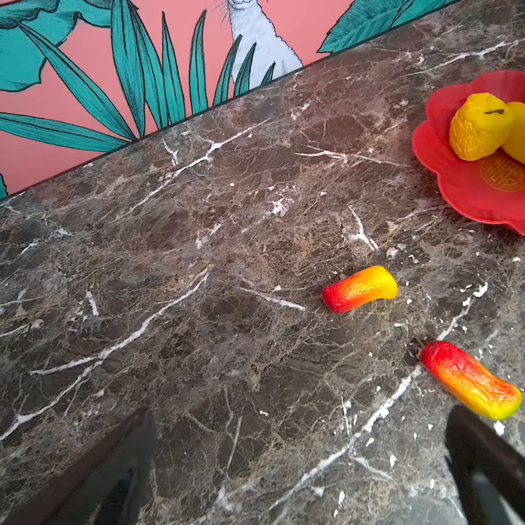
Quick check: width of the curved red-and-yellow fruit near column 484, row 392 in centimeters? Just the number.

3.6

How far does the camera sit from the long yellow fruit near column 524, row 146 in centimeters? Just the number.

36.2

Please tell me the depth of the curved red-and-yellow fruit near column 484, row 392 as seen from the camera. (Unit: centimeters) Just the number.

25.7

